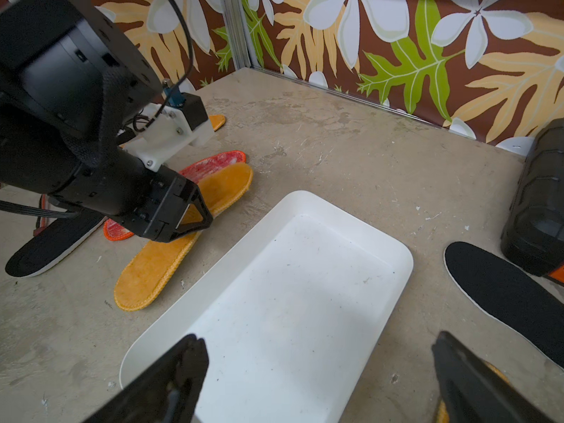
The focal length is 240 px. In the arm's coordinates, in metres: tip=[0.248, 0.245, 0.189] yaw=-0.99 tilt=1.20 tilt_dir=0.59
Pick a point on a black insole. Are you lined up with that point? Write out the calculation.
Black insole: pixel (494, 282)
Where the gripper would land, going straight down: (320, 402)
Offset right in the image ≈ 0.215 m
Offset up in the image ≈ 0.110 m
Image right, in the arm's axes = (cos(yaw), sin(yaw)) = (cos(-0.99), sin(-0.99)) = (0.549, -0.836)
Image up, in the arm's axes = (-sin(yaw), cos(yaw)) = (0.836, 0.549)
Move = offset right × image right + offset up × image up = 0.215 × (0.549, -0.836) + 0.110 × (0.836, 0.549) = (0.210, -0.119) m
Goal = tip + move = (0.248, 0.245) + (0.210, -0.119) = (0.458, 0.126) m
Distance to move = √(0.210² + (-0.119)²) = 0.241 m
Lined up (within 0.02 m)? 0.241 ≥ 0.02, so no
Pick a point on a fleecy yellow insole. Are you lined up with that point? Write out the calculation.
Fleecy yellow insole: pixel (148, 272)
Where the gripper would land, going straight down: (320, 402)
Offset right in the image ≈ -0.207 m
Offset up in the image ≈ 0.114 m
Image right, in the arm's axes = (cos(yaw), sin(yaw)) = (cos(-0.99), sin(-0.99)) = (0.549, -0.836)
Image up, in the arm's axes = (-sin(yaw), cos(yaw)) = (0.836, 0.549)
Move = offset right × image right + offset up × image up = -0.207 × (0.549, -0.836) + 0.114 × (0.836, 0.549) = (-0.018, 0.236) m
Goal = tip + move = (0.248, 0.245) + (-0.018, 0.236) = (0.230, 0.481) m
Distance to move = √((-0.018)² + 0.236²) = 0.237 m
Lined up (within 0.02 m)? 0.237 ≥ 0.02, so no
